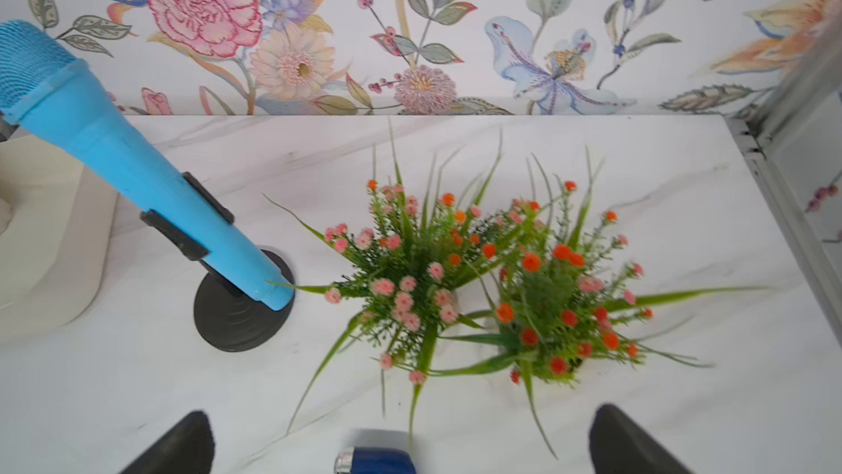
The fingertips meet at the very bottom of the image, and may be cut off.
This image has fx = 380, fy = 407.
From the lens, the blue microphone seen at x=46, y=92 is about 19.3 cm away.
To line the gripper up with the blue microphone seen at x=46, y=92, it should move 18.1 cm to the left and 5.8 cm up.
